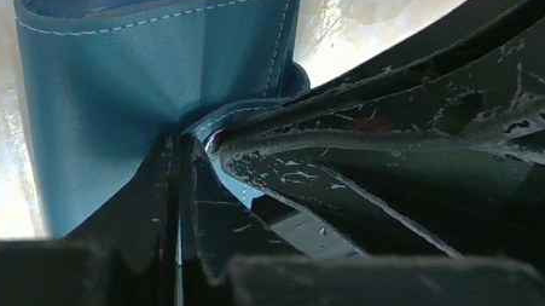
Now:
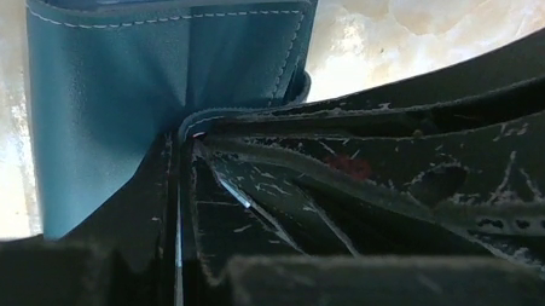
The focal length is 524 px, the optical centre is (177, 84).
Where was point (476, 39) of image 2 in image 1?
[427, 20]
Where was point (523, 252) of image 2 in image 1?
moved
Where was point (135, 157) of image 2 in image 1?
moved
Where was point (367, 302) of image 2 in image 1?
on the gripper
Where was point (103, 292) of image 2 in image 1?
on the gripper
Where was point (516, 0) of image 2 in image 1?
out of view
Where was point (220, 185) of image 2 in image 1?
on the gripper
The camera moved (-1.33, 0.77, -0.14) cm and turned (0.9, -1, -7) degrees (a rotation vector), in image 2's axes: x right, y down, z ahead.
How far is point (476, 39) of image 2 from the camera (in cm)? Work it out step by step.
Match in image 1: (427, 20)
Lens distortion: small
Corrected for the turn = (427, 20) rotated by (-0.9, 1, 7) degrees = (443, 60)
Disparity in x = 443 - 476 = -33 px
Pixels from centre = 443 - 177 = 266 px
Depth = (focal length × move right - pixels from centre × move ahead) / disparity = (524 × (-1.33) - 266 × (-0.14)) / (-33) = (-696.92 - (-37.24)) / (-33) = -659.68 / (-33) = 20.0 cm
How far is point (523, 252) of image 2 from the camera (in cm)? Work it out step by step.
Match in image 1: it moved, so can't triangulate
Depth by eye ≈ 7.0 cm
